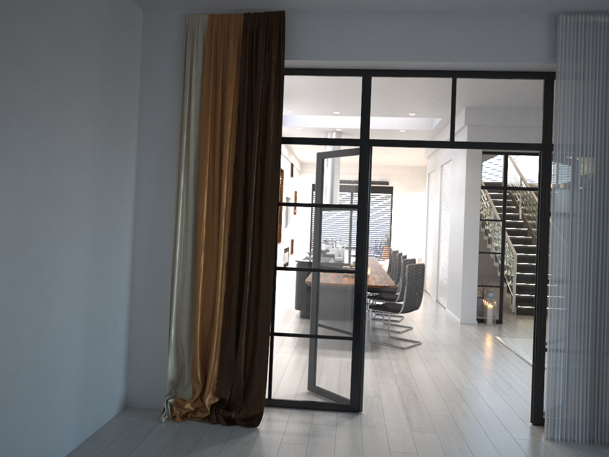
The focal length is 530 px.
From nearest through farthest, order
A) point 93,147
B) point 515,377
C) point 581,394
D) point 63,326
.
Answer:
point 63,326, point 93,147, point 581,394, point 515,377

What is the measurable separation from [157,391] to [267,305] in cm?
115

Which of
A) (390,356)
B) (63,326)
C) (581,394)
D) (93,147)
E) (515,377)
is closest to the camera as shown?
(63,326)

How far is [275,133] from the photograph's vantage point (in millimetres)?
3880

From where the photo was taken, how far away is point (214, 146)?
13.0 feet

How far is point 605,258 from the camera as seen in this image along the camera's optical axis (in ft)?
12.3

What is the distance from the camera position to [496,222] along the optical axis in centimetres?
832

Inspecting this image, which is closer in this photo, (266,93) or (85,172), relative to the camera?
(85,172)

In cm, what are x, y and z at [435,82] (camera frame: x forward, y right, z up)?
(413, 102, 104)

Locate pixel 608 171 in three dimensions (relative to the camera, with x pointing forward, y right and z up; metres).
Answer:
(3.76, 2.17, 0.31)

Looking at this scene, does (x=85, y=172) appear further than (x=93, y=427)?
No

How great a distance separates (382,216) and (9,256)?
579 inches

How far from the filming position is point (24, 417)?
278 centimetres

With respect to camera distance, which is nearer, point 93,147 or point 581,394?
point 93,147

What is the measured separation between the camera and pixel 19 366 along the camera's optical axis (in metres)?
2.72

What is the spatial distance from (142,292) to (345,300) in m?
1.58

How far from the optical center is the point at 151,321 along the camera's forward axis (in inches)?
160

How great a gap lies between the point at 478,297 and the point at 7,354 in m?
7.13

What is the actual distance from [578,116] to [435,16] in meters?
1.27

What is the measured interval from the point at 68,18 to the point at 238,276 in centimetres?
201

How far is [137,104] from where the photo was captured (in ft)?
13.3

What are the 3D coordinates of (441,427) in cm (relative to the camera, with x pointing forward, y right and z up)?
(390, 101, -157)

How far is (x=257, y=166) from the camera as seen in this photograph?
3913 millimetres
